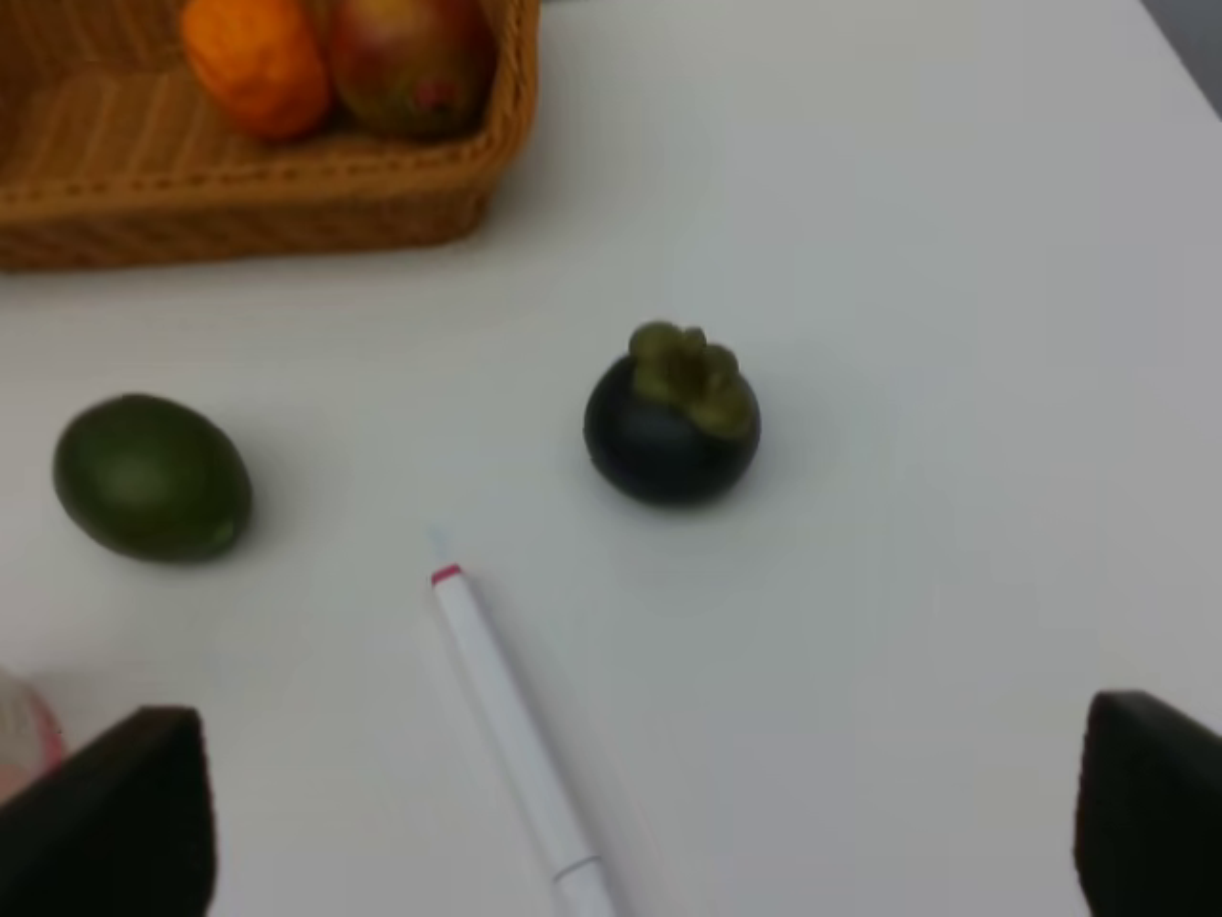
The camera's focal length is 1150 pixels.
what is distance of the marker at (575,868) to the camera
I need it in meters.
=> The marker at (575,868) sits about 0.336 meters away.
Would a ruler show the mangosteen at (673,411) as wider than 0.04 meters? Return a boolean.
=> True
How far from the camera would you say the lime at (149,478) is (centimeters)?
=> Around 38.3 centimeters.
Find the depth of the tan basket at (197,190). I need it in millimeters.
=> Close to 443 millimeters.
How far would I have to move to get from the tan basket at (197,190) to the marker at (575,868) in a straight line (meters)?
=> Close to 0.287 meters.
